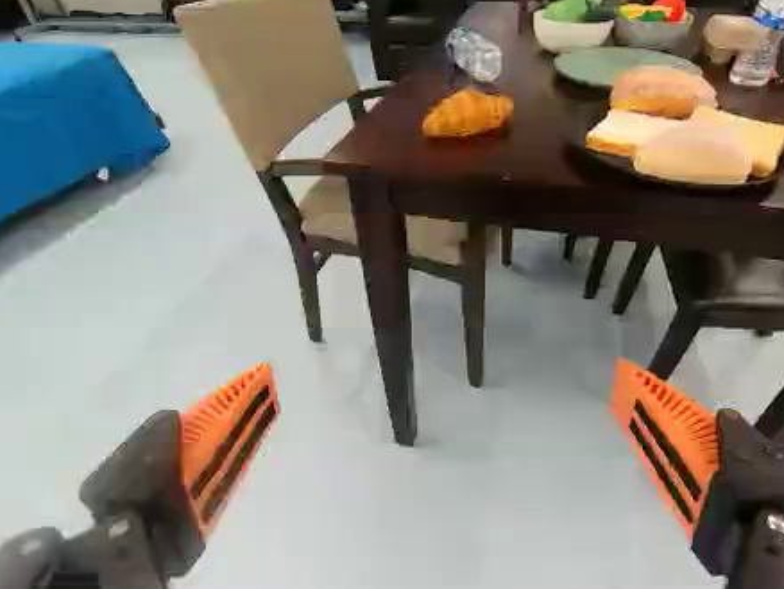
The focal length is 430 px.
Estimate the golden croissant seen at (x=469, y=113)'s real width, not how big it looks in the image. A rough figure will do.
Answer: approximately 6 centimetres
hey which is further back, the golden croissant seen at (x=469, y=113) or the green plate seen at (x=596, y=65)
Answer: the green plate
